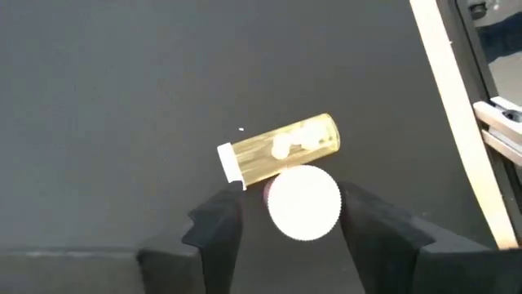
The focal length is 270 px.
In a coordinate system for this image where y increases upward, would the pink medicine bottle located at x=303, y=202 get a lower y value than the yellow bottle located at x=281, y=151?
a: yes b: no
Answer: a
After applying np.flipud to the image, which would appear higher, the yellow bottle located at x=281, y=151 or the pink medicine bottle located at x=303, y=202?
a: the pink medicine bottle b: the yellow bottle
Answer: a
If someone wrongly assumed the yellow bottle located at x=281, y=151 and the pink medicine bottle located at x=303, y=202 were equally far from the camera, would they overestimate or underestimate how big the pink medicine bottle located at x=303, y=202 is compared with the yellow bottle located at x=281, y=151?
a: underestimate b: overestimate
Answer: b
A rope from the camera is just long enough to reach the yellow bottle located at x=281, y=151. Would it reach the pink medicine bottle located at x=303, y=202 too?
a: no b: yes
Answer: b
